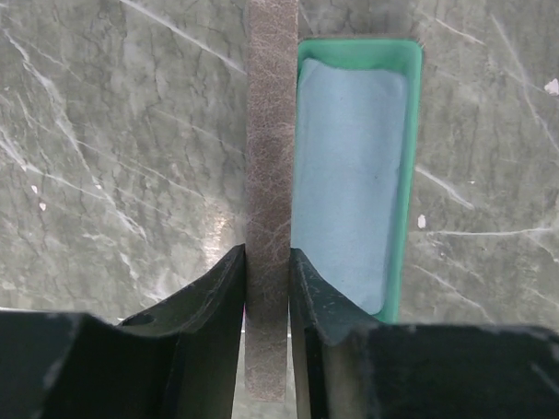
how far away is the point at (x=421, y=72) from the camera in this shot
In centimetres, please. About 18.7 centimeters.
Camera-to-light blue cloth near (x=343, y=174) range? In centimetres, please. About 19.7 centimeters.
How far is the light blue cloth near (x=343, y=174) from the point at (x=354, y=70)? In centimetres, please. About 5.4 centimeters.
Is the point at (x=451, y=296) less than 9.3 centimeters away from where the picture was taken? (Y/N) N.
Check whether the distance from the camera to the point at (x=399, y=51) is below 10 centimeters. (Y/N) N.
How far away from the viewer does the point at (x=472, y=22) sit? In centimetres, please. About 19.7 centimeters.
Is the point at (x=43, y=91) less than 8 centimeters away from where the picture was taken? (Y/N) N.
